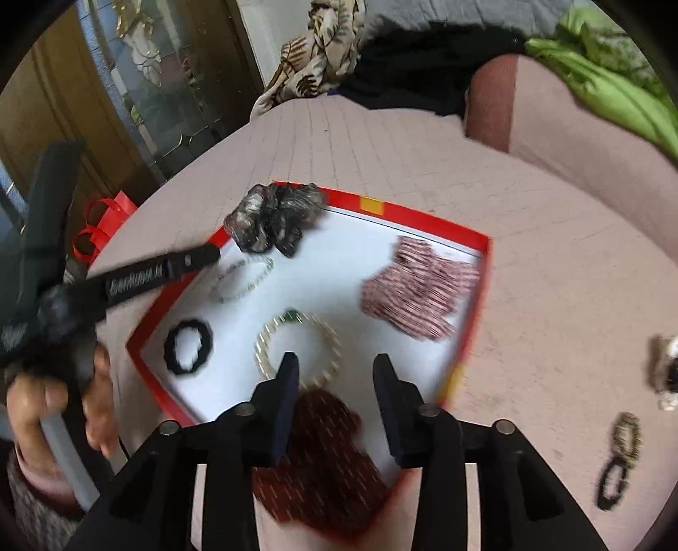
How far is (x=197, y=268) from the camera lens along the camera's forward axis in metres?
0.169

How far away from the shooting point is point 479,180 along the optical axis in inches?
11.84

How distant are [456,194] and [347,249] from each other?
168 millimetres

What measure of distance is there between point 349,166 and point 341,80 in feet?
1.412

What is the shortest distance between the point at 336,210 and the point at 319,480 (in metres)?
0.256

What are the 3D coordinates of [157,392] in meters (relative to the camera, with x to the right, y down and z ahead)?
(-0.149, 0.084, 0.169)

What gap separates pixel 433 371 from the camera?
0.172 m

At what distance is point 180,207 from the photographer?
0.382 metres

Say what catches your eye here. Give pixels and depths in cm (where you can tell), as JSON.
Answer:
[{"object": "dark red dotted scrunchie", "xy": [318, 458], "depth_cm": 12.6}, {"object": "cream bead bracelet", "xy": [297, 343]}, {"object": "pink quilted bed", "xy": [530, 297], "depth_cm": 19.5}, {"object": "black hair tie", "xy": [187, 346]}, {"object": "pink checked scrunchie", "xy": [420, 288], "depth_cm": 18.1}]

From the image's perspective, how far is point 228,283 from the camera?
245 millimetres

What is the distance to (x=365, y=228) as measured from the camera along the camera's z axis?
0.259 metres

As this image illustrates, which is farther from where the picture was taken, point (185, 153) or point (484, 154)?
point (185, 153)

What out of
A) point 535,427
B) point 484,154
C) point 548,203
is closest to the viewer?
point 535,427

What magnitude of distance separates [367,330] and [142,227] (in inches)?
18.14

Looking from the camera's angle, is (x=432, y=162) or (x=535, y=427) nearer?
(x=535, y=427)

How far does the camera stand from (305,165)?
371mm

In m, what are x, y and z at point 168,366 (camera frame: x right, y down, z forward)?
(-0.152, 0.068, 0.196)

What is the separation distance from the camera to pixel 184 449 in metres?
0.060
